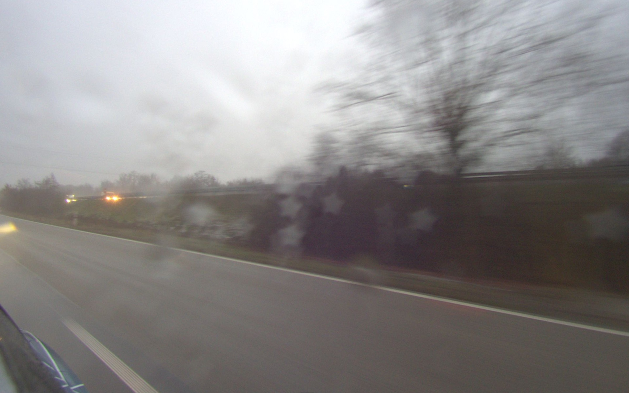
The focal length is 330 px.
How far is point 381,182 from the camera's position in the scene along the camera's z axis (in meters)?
11.6

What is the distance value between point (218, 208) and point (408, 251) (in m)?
22.3

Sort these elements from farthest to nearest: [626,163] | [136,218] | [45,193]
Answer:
[45,193]
[136,218]
[626,163]

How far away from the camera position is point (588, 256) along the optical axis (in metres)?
8.28

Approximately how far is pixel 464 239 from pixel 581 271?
2.58 m

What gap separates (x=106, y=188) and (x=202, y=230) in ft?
142

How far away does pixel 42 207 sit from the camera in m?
62.8

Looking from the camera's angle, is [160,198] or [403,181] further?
[160,198]

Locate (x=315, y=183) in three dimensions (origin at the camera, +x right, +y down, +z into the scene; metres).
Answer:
(0.25, -0.48, 13.99)

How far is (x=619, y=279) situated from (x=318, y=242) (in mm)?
8551

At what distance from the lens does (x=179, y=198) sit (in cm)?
3741

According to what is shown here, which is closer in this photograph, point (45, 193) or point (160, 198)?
point (160, 198)

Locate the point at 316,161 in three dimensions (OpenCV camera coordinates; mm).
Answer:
(374, -1676, 16736)

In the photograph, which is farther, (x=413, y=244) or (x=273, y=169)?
(x=273, y=169)

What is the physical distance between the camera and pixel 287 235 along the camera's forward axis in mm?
14026

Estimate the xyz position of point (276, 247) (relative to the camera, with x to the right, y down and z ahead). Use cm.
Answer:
(-142, 215, 1394)

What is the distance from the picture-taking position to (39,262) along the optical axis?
8.52m

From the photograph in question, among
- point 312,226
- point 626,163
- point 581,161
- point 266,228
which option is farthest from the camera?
point 266,228

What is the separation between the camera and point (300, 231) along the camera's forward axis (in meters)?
14.5

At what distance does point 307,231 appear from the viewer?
1284cm

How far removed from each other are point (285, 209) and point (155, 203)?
31774 mm

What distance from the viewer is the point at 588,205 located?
866 centimetres

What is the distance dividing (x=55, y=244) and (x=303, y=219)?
9456 millimetres
